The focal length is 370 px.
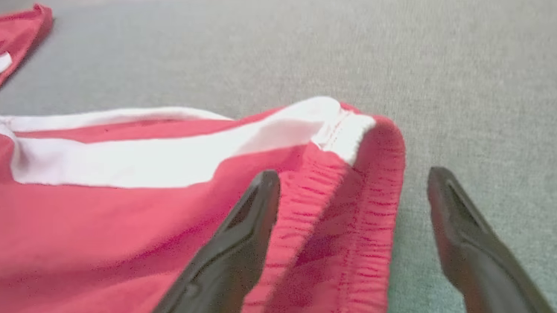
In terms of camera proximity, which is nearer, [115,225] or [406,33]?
[115,225]

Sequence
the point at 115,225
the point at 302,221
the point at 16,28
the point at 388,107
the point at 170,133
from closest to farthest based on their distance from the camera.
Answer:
the point at 302,221, the point at 115,225, the point at 388,107, the point at 170,133, the point at 16,28

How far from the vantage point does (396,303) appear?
0.149 metres

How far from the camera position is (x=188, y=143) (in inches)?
8.48

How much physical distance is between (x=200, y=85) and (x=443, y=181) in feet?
0.717

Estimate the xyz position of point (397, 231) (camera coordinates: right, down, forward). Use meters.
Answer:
(0.055, 0.035, 0.165)

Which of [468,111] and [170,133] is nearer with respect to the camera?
[468,111]

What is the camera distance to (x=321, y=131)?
0.488 feet

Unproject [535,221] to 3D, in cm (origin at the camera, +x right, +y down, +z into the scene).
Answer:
(11.4, 2.9, 14.6)

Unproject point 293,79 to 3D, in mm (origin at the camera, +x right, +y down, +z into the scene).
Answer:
(11, -53, 253)

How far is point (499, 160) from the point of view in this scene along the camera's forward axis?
0.167 meters

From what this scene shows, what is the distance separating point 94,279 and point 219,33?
0.717ft

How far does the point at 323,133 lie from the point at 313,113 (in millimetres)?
13

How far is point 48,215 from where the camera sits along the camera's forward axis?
0.696ft

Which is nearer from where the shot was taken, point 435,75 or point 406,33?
point 435,75

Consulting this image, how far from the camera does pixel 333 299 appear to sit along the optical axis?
13.3 cm

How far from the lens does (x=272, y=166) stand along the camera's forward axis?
161 mm

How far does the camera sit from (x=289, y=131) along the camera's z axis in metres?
0.159

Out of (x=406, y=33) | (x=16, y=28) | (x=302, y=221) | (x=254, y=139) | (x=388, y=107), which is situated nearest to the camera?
(x=302, y=221)

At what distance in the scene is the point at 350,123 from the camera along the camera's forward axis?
0.464ft

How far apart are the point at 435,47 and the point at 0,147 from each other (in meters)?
0.294

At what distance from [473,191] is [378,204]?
57 millimetres

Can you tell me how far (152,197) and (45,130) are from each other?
13.7cm
